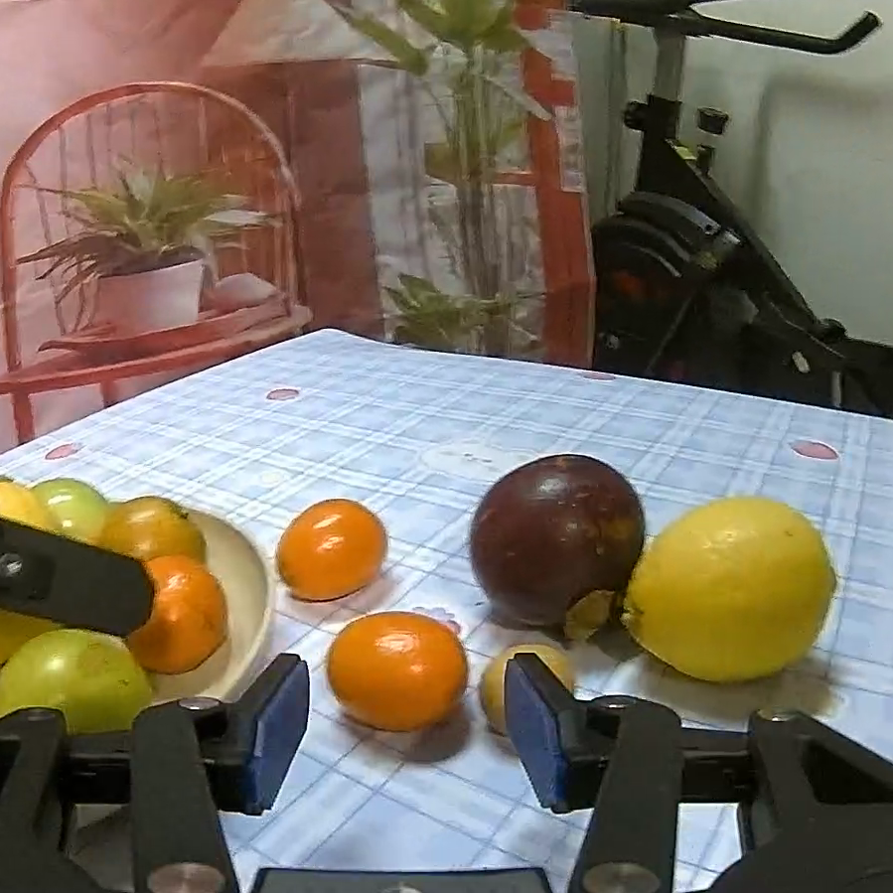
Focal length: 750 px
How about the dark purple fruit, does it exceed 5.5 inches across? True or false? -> False
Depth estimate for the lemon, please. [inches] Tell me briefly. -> Roughly 7.4 inches.
